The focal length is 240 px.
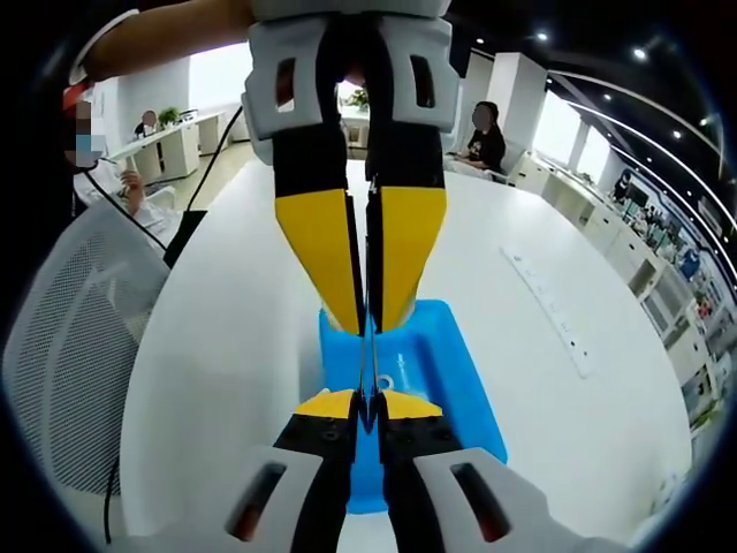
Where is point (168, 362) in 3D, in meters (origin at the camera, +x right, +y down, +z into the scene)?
(-0.212, 0.085, 0.181)

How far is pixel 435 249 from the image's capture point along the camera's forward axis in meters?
0.389

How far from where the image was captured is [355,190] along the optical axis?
516 millimetres

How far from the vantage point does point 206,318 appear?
0.232m

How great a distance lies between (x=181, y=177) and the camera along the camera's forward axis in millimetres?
2286

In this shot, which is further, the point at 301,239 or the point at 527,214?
the point at 527,214

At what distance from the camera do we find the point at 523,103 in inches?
100.91

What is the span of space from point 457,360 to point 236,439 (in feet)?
0.676

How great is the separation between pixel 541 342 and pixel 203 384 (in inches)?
16.19

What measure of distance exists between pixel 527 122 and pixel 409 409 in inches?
186.33

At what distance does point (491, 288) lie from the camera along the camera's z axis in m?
0.338

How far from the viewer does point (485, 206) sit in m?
0.581

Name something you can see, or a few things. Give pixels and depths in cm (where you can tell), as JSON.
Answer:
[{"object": "washer", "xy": [382, 384]}, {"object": "container", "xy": [443, 381], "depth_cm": 21.2}]

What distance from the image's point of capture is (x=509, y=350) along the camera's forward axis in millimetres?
259

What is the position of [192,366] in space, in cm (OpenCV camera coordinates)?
(-17.9, 8.6, 18.7)

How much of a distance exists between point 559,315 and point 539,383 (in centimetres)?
15.8

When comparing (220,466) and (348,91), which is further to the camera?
(348,91)

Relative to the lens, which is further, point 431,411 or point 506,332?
point 506,332
